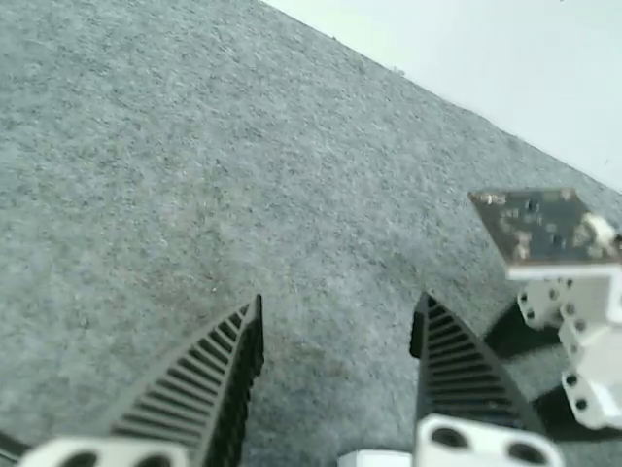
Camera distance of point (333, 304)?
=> 7.6 in from the camera.
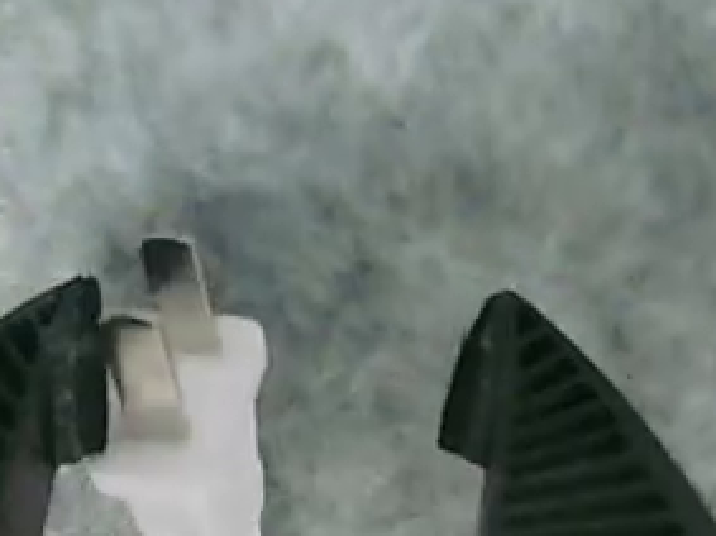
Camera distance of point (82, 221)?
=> 5.0 in from the camera.
